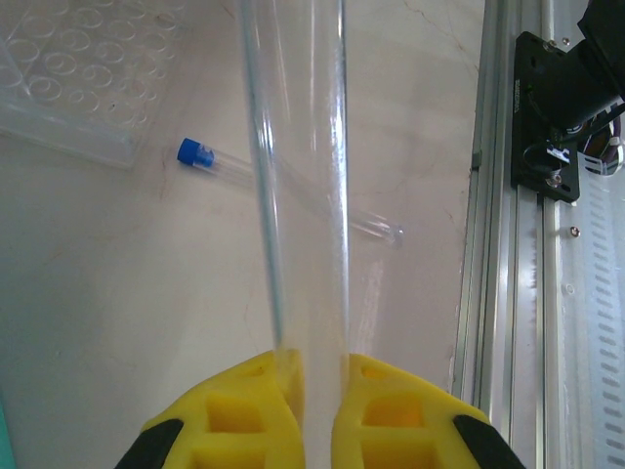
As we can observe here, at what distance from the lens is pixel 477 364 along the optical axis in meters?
0.266

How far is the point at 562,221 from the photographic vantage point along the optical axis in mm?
343

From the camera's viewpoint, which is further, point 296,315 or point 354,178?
point 354,178

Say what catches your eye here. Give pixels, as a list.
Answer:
- clear tube (293, 147)

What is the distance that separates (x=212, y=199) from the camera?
0.805ft

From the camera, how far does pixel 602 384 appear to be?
29.4 centimetres

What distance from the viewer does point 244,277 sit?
23.5 cm

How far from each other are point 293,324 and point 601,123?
0.352 m

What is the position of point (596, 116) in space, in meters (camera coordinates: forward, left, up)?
(0.390, -0.290, 0.120)

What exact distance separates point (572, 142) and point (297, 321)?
32.6 cm

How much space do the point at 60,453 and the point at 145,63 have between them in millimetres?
236

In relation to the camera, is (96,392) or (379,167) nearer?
(96,392)

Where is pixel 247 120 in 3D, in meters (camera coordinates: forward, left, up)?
(0.274, 0.047, 0.081)

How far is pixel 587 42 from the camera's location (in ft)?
1.038

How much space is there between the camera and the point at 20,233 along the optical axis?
20.4 cm

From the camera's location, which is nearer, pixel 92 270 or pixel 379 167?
pixel 92 270

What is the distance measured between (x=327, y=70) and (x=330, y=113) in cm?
3.6

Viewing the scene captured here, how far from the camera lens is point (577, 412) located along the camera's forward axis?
0.278m
